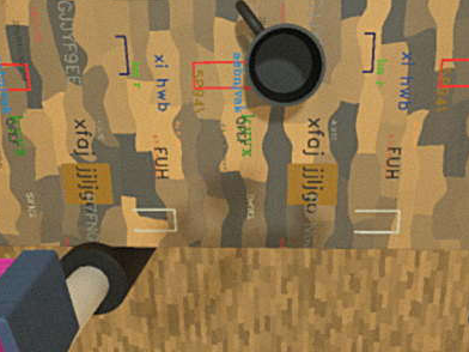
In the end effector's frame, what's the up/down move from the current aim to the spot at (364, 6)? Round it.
The tool-frame vertical offset from the gripper line to the spot at (364, 6) comes out to 4 cm up.
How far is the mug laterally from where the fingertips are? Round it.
The lateral shift required before the jaws line up with the mug is 2 cm right.
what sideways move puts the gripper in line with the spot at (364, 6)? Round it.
The side offset from the fingertips to the spot at (364, 6) works out to 10 cm right.
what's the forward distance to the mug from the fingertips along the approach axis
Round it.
The approach-axis offset between the TCP and the mug is 35 cm.
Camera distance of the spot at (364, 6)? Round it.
The camera's distance to the spot at (364, 6) comes out to 41 cm.
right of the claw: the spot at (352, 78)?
Yes.
